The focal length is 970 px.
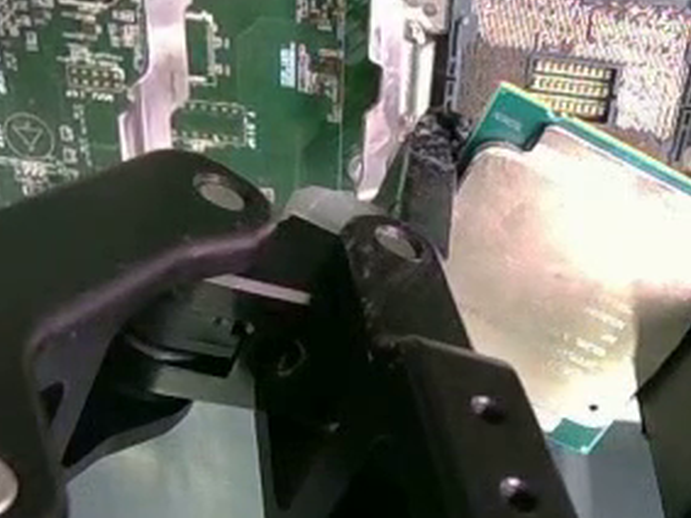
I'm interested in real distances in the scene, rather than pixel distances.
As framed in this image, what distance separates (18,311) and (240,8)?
15.8 cm

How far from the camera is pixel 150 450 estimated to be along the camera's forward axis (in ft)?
0.830

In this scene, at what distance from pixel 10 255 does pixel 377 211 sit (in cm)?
5.2

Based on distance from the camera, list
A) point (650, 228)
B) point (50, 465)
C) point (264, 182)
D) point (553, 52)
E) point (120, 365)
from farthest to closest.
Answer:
point (264, 182) → point (553, 52) → point (650, 228) → point (120, 365) → point (50, 465)

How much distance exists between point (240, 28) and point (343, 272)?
132 millimetres

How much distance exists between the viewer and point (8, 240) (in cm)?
9.1

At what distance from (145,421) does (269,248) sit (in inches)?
0.95

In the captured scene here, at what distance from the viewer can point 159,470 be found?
24.7cm

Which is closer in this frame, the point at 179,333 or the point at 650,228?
the point at 179,333

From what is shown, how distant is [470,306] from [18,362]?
77 millimetres

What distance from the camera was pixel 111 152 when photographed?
25.7 centimetres

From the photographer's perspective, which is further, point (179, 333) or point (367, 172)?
point (367, 172)

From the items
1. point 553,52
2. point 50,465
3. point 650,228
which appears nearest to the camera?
point 50,465

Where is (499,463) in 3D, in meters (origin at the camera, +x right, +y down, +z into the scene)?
(0.013, 0.017, 0.081)

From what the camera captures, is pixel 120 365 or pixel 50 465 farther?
pixel 120 365

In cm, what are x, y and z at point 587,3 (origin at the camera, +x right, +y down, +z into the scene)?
(5.4, -5.7, 21.2)

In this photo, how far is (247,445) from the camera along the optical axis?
0.254 meters

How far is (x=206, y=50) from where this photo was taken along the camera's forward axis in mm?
237

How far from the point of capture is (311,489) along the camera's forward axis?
4.04 inches

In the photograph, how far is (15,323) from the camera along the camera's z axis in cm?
8.3

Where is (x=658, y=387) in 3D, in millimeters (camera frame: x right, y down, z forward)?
(49, 20, 145)

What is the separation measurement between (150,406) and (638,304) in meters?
0.071

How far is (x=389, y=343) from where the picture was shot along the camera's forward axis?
9.9 cm
